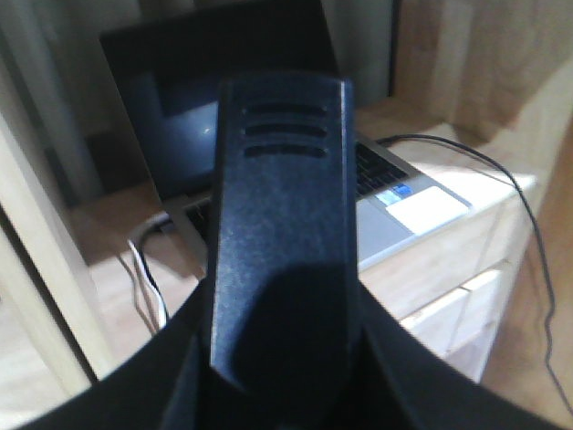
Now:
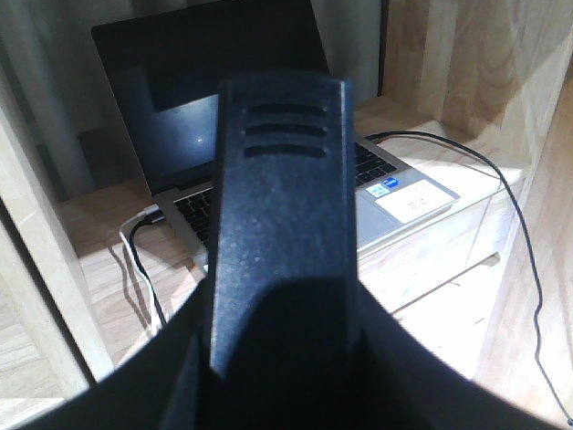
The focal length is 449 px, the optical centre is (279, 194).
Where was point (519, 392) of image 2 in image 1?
[528, 394]
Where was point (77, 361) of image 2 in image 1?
[87, 376]
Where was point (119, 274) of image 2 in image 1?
[129, 283]
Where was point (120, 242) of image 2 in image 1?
[129, 250]
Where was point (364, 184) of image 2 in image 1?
[374, 191]
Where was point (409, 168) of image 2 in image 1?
[420, 174]
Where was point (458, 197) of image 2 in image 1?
[469, 205]
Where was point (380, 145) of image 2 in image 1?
[390, 149]
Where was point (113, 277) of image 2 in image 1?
[122, 286]
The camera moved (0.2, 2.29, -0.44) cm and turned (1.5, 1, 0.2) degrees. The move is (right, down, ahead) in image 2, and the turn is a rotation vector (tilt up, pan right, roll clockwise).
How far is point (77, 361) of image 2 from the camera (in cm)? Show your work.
In image 1: (87, 376)
Lens distortion: small
Corrected for the turn = (87, 376) rotated by (-1.5, -1, -0.2) degrees = (76, 392)
Shift in y = 392 - 361 = 31 px
Pixels from centre = 392 - 194 = 198 px
Depth = (focal length * move down - pixels from centre * move ahead) / shift = (449 * 2.29 - 198 * (-0.44)) / 31 = (1028.21 - (-87.12)) / 31 = 1115.33 / 31 = 36.0 cm
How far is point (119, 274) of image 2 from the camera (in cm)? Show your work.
In image 1: (129, 283)
Lens distortion: small
Corrected for the turn = (129, 283) rotated by (-1.5, -1, -0.2) degrees = (120, 296)
Shift in y = 296 - 274 = 22 px
Pixels from centre = 296 - 194 = 102 px
Depth = (focal length * move down - pixels from centre * move ahead) / shift = (449 * 2.29 - 102 * (-0.44)) / 22 = (1028.21 - (-44.88)) / 22 = 1073.09 / 22 = 48.8 cm
